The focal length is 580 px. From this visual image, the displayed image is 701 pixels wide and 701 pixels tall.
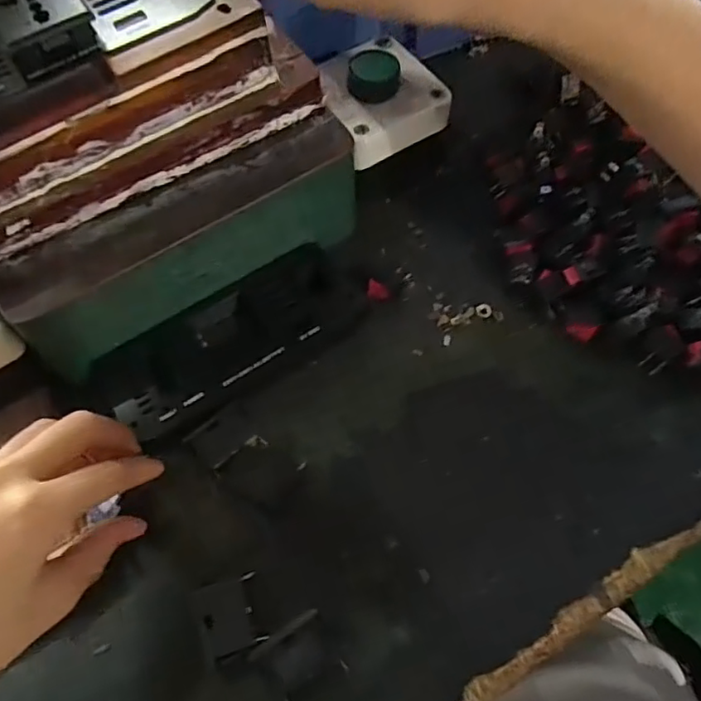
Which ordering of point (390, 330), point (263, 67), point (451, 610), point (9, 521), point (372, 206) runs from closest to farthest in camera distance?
point (9, 521)
point (451, 610)
point (263, 67)
point (390, 330)
point (372, 206)

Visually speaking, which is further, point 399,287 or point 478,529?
point 399,287

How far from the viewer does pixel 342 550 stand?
0.275 metres

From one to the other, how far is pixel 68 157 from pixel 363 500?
0.702 ft

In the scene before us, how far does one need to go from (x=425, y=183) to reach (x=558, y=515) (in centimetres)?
21.6

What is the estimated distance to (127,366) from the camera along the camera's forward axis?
1.024ft

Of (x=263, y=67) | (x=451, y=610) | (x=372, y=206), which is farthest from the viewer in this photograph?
(x=372, y=206)

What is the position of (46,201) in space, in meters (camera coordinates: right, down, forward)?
(-0.142, -0.070, 0.271)

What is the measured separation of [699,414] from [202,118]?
0.289 metres

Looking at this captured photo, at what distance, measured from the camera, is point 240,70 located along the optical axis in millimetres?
285

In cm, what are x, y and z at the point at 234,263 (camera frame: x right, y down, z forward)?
(-6.3, -4.7, 31.6)

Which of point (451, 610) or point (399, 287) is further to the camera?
point (399, 287)

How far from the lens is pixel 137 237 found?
28.7cm

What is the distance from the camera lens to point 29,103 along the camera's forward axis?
0.840ft

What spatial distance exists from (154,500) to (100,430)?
0.054 metres

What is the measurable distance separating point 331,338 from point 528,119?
0.651ft

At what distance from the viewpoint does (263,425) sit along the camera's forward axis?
0.301 m

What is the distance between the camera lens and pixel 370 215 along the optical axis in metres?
0.364

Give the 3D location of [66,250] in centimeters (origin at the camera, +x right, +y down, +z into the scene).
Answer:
(-13.8, -4.9, 28.1)

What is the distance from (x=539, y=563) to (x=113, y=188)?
0.270m

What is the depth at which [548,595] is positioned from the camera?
0.267 metres

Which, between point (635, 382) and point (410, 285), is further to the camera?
point (410, 285)

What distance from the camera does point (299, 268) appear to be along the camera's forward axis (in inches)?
13.17
